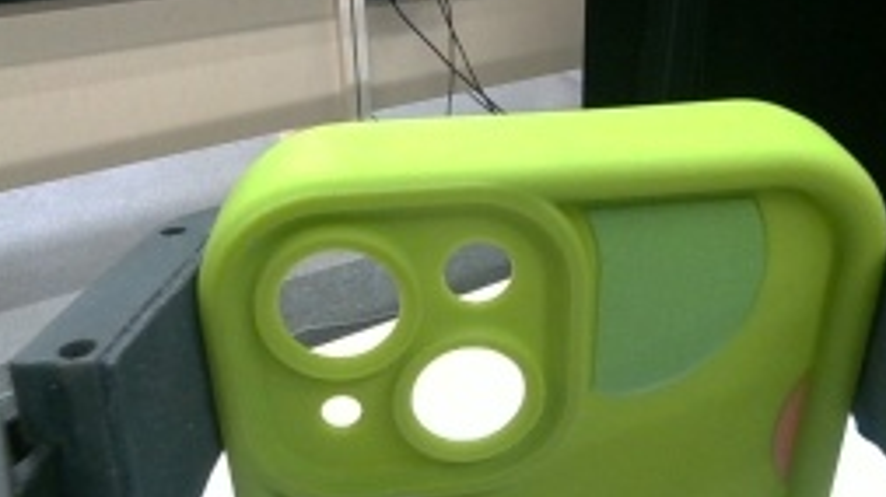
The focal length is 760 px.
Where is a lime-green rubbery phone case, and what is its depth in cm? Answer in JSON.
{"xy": [551, 449], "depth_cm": 8.1}
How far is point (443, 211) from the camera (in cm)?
7.5
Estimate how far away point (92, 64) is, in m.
1.450
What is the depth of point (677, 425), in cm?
8.5
